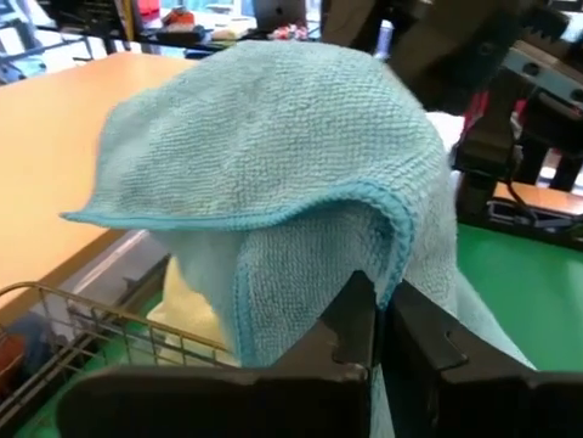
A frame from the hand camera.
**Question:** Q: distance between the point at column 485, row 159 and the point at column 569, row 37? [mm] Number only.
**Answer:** 425

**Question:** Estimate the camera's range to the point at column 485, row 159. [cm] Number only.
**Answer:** 52.6

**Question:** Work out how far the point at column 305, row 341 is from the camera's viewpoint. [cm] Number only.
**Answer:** 6.7

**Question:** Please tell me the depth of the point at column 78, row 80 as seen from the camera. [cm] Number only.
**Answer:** 117.9

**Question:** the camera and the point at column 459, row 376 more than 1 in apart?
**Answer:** Yes.

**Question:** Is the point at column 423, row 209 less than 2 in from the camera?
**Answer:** No.

